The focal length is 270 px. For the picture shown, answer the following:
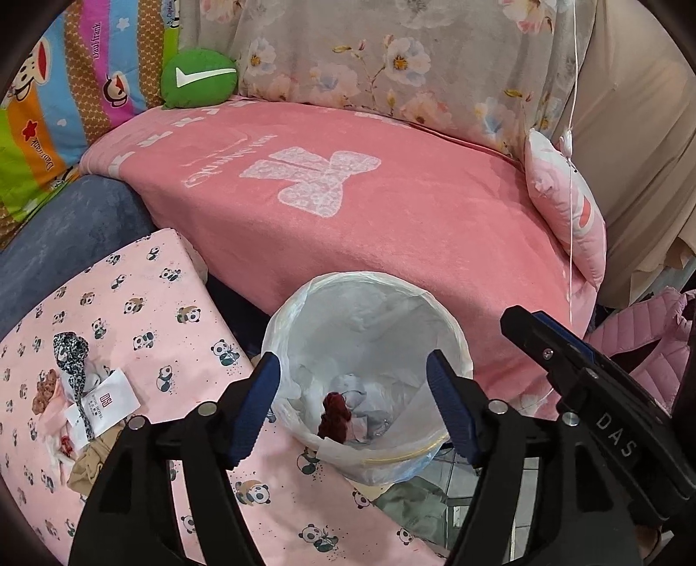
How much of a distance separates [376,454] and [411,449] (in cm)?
3.6

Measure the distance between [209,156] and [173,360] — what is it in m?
0.445

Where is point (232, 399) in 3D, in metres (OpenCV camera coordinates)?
(-0.043, 0.040, 0.083)

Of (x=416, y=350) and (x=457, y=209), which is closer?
(x=416, y=350)

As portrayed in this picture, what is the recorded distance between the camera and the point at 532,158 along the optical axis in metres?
0.519

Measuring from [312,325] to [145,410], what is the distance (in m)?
0.259

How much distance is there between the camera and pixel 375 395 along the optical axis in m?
0.471

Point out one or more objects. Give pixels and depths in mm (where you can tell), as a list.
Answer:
- panda-print cushion (143, 314): 278 mm
- pink sofa (392, 227): 408 mm
- dark red scrunchie (335, 414)
- lined bin (452, 331): 330 mm

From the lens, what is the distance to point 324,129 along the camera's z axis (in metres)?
0.644

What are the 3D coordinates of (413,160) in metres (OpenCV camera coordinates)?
(0.142, -0.301, 0.586)

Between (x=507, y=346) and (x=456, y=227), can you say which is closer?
(x=507, y=346)

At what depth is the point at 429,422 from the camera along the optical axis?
0.290 m

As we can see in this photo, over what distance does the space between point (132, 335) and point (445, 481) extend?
1.086m

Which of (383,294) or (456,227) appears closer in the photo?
(383,294)

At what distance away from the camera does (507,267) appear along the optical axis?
40.1 cm

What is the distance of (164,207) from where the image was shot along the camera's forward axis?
46.4 centimetres

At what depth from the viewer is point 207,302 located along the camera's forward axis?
12.40 inches

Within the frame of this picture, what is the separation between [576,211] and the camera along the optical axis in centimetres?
44.5
